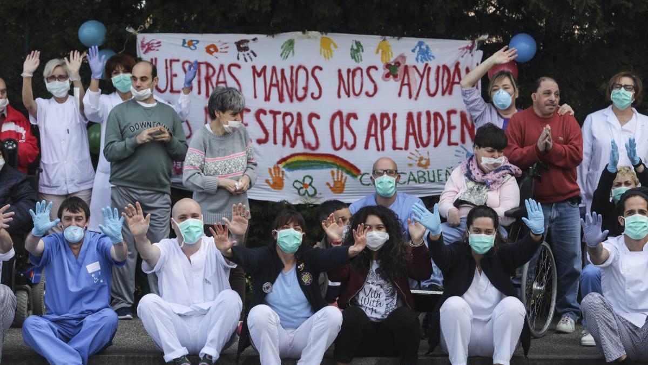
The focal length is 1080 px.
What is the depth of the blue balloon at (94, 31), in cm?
947.7
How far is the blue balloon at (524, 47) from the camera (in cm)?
931.2
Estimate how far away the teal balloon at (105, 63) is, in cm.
953.1
